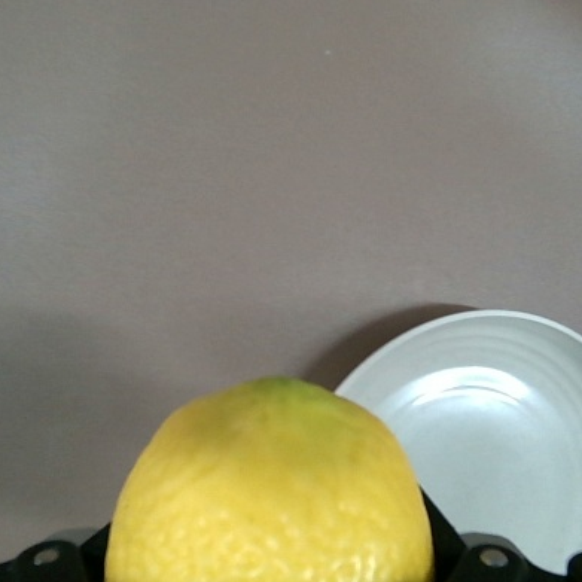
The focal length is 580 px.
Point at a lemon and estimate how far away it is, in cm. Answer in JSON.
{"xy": [270, 517], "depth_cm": 9.3}
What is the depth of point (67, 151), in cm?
23.9
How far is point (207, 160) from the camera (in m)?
0.254
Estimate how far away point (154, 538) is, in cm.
9.6
